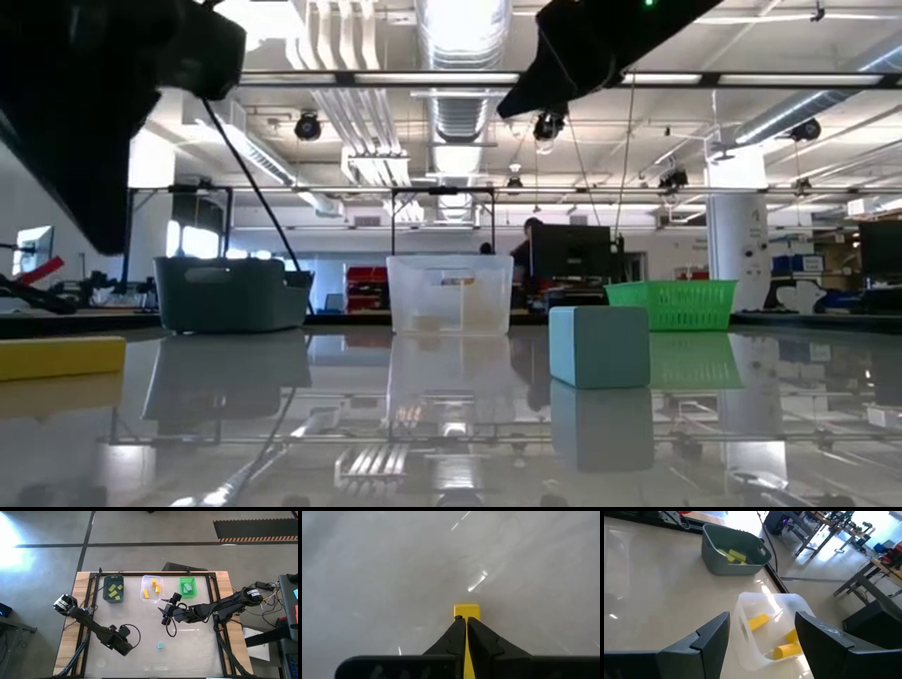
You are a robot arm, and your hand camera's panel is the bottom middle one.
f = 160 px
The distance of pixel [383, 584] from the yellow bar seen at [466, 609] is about 9.2 centimeters.
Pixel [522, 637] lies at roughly 17.2 centimeters from the camera.
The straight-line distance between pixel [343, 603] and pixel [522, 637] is 19.9 centimeters.
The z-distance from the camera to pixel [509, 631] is 17.1 centimeters.
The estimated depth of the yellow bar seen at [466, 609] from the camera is 15.9 centimeters.
